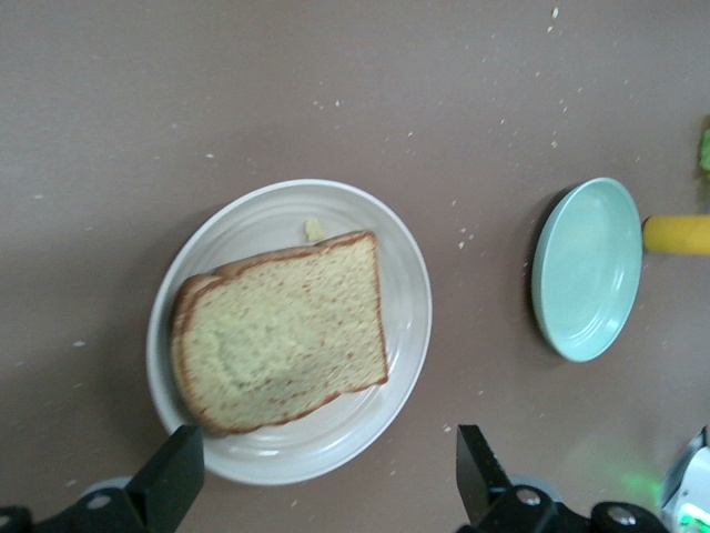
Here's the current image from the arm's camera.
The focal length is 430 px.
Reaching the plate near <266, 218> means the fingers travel 48 millimetres left, 86 millimetres up and 113 millimetres forward.
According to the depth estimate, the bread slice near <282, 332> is 272 millimetres from the camera.
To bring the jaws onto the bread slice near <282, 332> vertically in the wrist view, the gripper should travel 14 millimetres up.
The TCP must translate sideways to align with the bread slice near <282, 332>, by 38 millimetres left.
